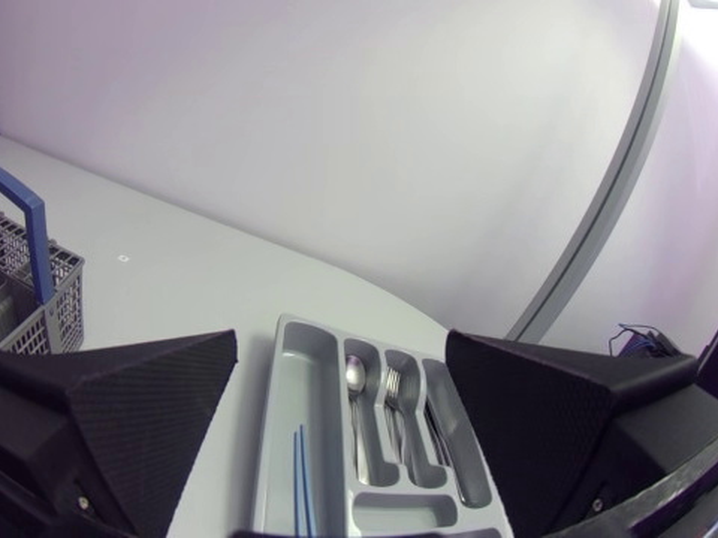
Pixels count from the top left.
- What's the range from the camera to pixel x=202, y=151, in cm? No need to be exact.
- 66 cm.
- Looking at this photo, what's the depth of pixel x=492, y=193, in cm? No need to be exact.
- 77 cm.
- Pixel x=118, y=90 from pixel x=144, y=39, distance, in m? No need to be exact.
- 0.13 m.
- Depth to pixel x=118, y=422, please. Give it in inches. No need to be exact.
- 2 in.
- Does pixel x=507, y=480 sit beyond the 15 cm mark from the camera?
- No.
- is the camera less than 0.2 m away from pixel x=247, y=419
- No.
